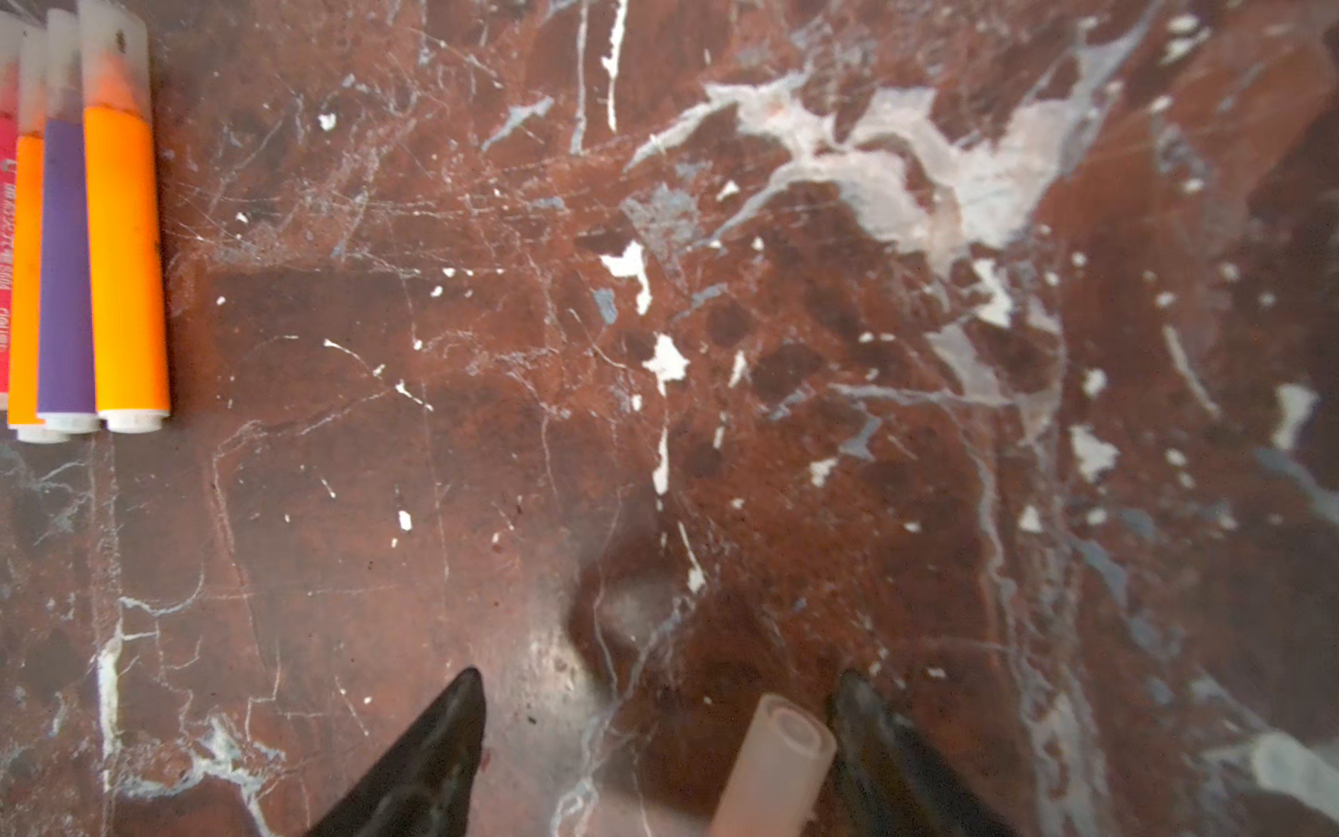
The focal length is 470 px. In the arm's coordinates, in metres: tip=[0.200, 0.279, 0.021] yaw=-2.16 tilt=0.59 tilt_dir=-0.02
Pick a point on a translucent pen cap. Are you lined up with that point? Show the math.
Translucent pen cap: pixel (114, 33)
Spot straight below the gripper: (666, 661)
Error right in the picture ≈ -0.186 m
Error up in the picture ≈ 0.173 m
Picture right, in the arm's axes = (cos(yaw), sin(yaw)) = (cos(-2.16), sin(-2.16)) = (-0.556, -0.831)
Picture up, in the arm's axes = (-sin(yaw), cos(yaw)) = (0.831, -0.556)
Move = error right * picture right + error up * picture up = -0.186 * (-0.556, -0.831) + 0.173 * (0.831, -0.556) = (0.247, 0.058) m
New position = tip + move = (0.200, 0.279) + (0.247, 0.058) = (0.447, 0.337) m
Length of the move = sqrt(0.247^2 + 0.058^2) = 0.254 m
Lined up (within 0.02 m)? 0.254 >= 0.02, so no
